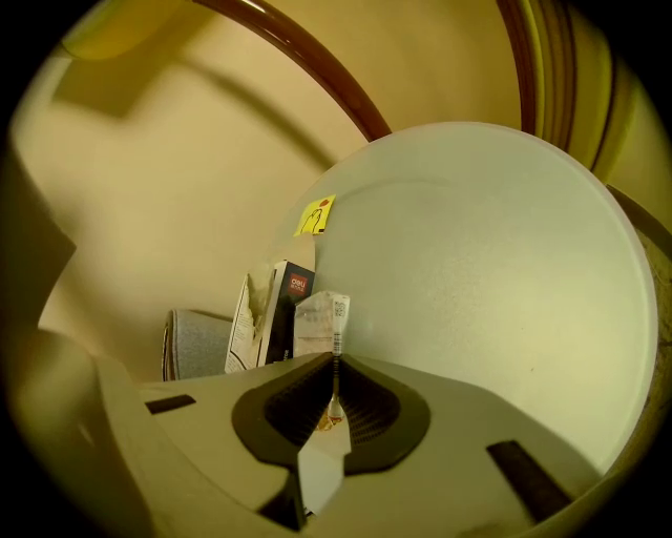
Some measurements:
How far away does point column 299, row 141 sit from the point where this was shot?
The camera is separated from point column 299, row 141 by 18 in.
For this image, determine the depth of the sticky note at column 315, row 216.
The distance between the camera and the sticky note at column 315, row 216 comes out to 9 in.
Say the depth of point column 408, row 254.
The scene depth at point column 408, row 254 is 5 in.
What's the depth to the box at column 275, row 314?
The estimated depth of the box at column 275, row 314 from the camera is 6 in.
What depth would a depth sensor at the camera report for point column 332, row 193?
The distance between the camera and point column 332, row 193 comes out to 9 in.
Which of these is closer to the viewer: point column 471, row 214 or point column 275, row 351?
Between point column 471, row 214 and point column 275, row 351, the one more in the foreground is point column 471, row 214.
